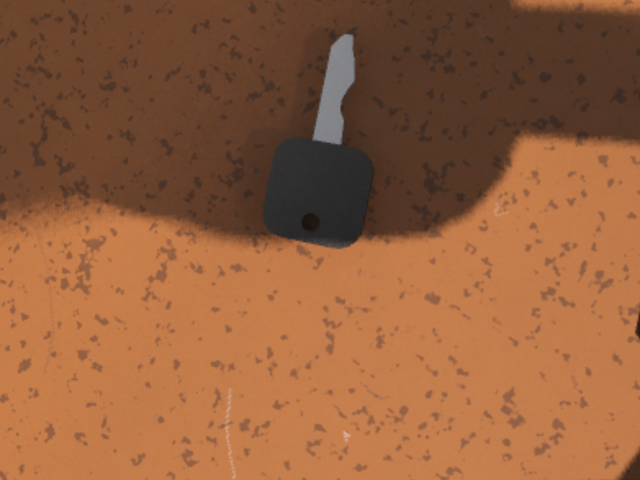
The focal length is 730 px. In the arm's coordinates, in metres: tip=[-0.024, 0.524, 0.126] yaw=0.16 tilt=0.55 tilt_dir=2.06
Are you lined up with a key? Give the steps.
Key: at (321, 169)
Going straight down, the gripper lands at: (360, 270)
Error right in the image ≈ -0.008 m
Error up in the image ≈ 0.021 m
Image right, in the arm's axes = (cos(yaw), sin(yaw)) = (cos(0.16), sin(0.16)) = (0.987, 0.159)
Image up, in the arm's axes = (-sin(yaw), cos(yaw)) = (-0.159, 0.987)
Move = error right × image right + error up × image up = -0.008 × (0.987, 0.159) + 0.021 × (-0.159, 0.987) = (-0.011, 0.019) m
New position = tip + move = (-0.024, 0.524) + (-0.011, 0.019) = (-0.035, 0.543) m
Length of the move = √((-0.011)² + 0.019²) = 0.022 m
Lined up (within 0.02 m)? 0.022 ≥ 0.02, so no
